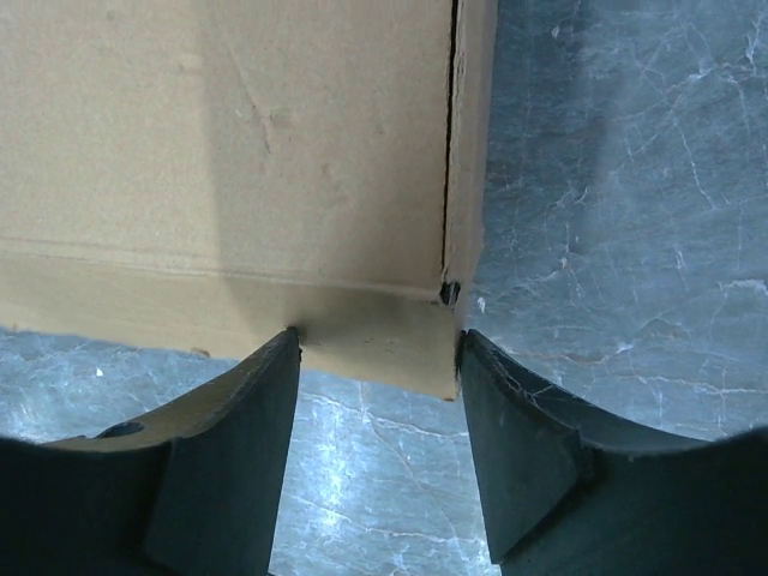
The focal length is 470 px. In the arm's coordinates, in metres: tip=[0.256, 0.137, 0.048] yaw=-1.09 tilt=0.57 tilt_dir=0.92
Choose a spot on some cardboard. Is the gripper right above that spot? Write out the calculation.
Cardboard: pixel (231, 173)
Spot straight below the gripper: (383, 332)
Gap right in the image ≈ -0.053 m
Gap up in the image ≈ 0.050 m
Image right, in the arm's axes = (cos(yaw), sin(yaw)) = (cos(-1.09), sin(-1.09)) = (0.462, -0.887)
Image up, in the arm's axes = (-sin(yaw), cos(yaw)) = (0.887, 0.462)
Move = gap right * image right + gap up * image up = -0.053 * (0.462, -0.887) + 0.050 * (0.887, 0.462) = (0.020, 0.070) m
Target = tip + move = (0.256, 0.137) + (0.020, 0.070) = (0.276, 0.207) m
Distance to move = sqrt(0.020^2 + 0.070^2) = 0.073 m
Lined up (within 0.02 m)? 0.073 >= 0.02, so no
